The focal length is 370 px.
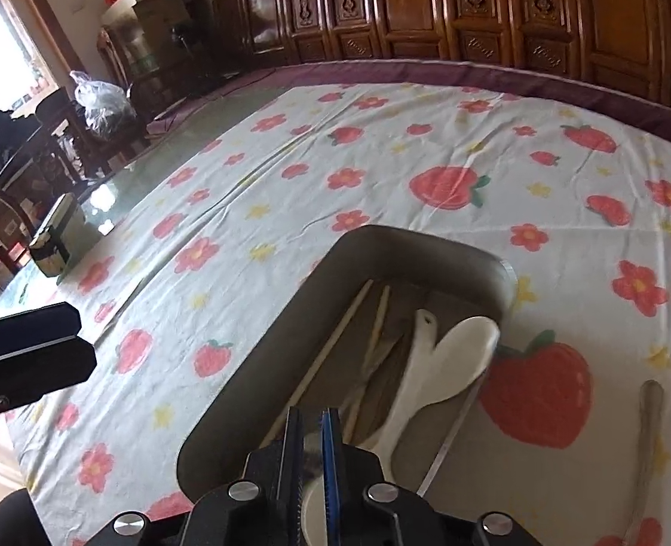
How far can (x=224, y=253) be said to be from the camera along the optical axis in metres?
0.371

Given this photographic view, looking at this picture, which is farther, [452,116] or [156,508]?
[452,116]

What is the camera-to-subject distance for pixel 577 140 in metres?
0.380

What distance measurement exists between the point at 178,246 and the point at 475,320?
33.8 centimetres

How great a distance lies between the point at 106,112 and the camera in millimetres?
1436

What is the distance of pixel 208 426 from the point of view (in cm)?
18.3

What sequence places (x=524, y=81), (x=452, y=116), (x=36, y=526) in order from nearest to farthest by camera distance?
(x=36, y=526) < (x=452, y=116) < (x=524, y=81)

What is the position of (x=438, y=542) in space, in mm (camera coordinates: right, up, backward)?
(22, -52, -56)

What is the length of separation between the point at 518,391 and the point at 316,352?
0.457ft

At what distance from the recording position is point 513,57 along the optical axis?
923mm

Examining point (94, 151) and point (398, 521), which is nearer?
point (398, 521)

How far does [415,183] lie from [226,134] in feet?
1.401

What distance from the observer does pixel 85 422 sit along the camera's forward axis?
0.260 m

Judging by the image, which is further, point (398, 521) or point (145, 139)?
point (145, 139)

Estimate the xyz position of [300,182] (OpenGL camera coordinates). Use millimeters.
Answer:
(-40, 109, -430)

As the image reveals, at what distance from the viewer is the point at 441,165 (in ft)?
1.275

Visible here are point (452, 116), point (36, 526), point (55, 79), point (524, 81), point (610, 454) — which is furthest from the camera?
point (55, 79)

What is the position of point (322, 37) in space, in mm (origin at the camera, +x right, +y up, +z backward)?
(-34, 973, -1291)

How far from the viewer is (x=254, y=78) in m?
1.419

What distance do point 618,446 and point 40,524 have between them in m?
0.463

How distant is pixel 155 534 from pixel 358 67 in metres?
1.345

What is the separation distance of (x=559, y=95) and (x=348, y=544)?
1.028m

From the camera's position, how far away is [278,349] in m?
0.221
